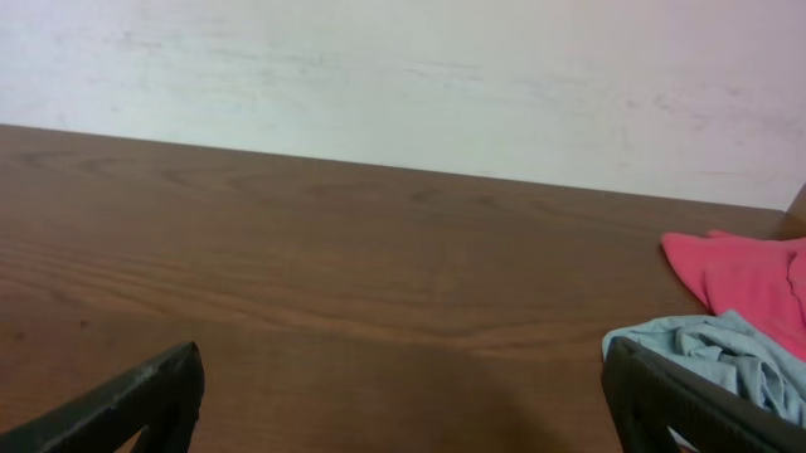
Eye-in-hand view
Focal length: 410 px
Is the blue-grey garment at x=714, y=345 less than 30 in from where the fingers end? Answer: yes
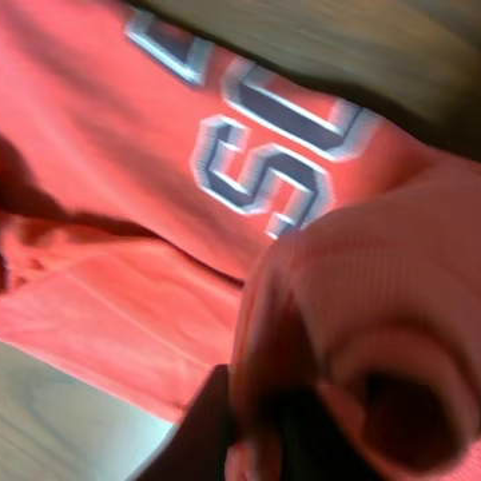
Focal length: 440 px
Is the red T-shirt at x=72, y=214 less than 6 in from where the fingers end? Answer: yes
